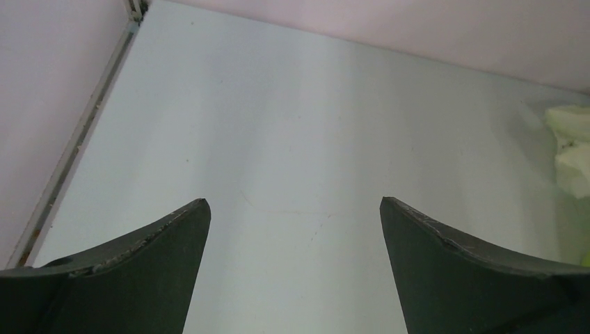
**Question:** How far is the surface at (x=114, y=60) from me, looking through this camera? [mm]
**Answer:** I'd estimate 538 millimeters.

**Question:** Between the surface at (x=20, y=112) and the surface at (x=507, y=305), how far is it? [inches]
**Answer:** The distance is about 19.8 inches.

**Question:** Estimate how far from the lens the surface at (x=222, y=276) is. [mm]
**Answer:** It's roughly 394 millimeters from the lens.

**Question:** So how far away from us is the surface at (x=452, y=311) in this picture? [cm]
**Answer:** Depth: 8.2 centimeters.

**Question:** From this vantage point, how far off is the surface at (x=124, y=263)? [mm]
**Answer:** Its depth is about 77 millimeters.

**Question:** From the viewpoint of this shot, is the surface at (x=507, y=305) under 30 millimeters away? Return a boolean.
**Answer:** False

